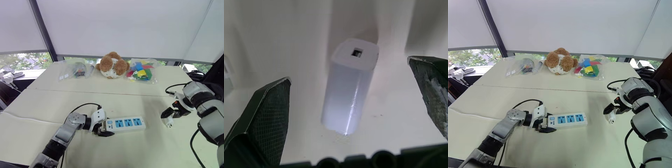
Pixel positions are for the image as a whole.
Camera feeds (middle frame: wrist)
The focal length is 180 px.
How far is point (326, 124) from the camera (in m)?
0.103
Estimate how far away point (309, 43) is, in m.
0.126
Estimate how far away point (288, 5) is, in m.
0.118
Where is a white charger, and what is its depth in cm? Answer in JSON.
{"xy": [350, 87], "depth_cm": 9.0}
